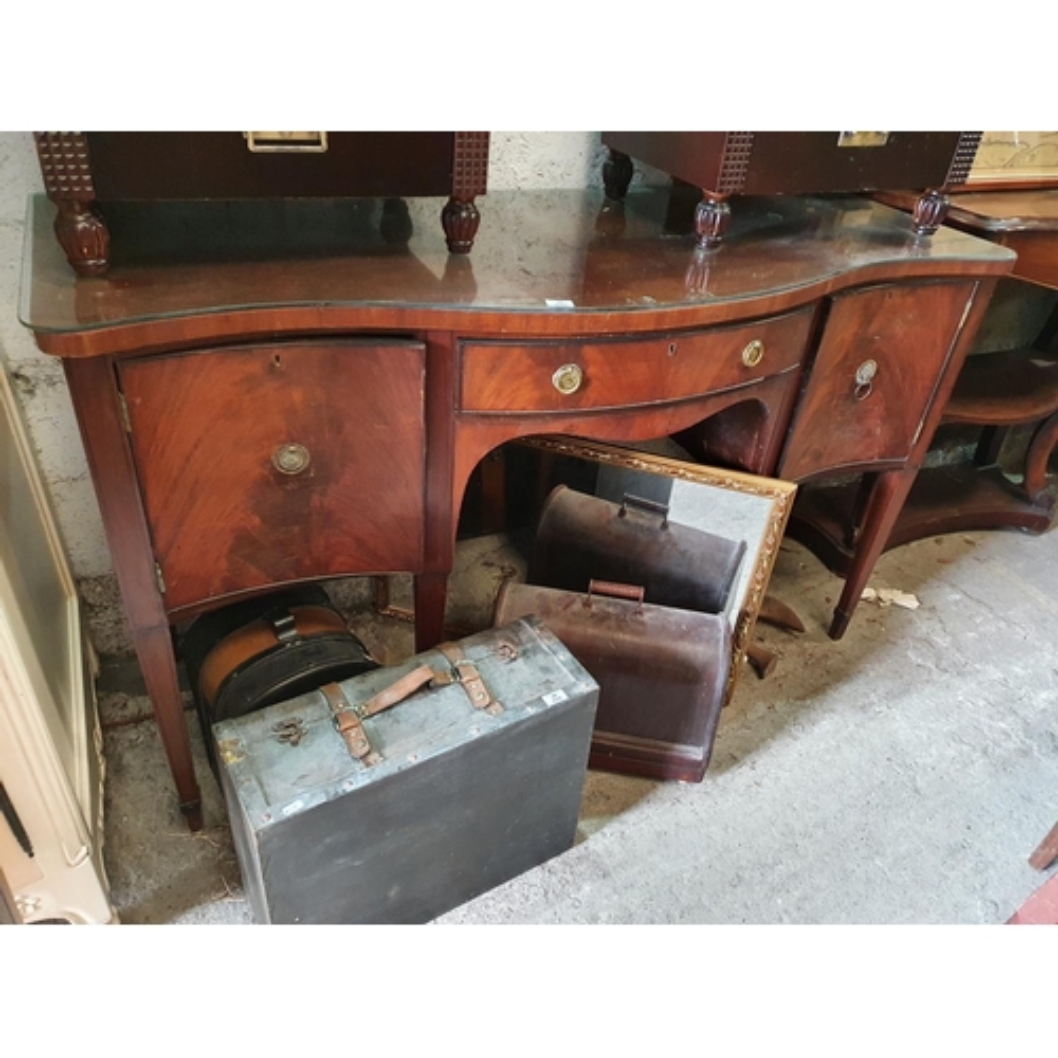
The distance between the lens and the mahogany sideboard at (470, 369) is 1.84 meters.
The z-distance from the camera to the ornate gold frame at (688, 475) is 2.26 meters.
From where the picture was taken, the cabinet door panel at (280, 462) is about 1.83 meters away.
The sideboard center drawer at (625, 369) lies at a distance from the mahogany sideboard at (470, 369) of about 0.24 meters.
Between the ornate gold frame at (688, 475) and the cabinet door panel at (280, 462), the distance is 0.78 meters.
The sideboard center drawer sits 1.91 meters from the camera.
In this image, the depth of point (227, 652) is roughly 2.11 meters.
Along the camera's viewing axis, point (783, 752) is 2.44 meters out.
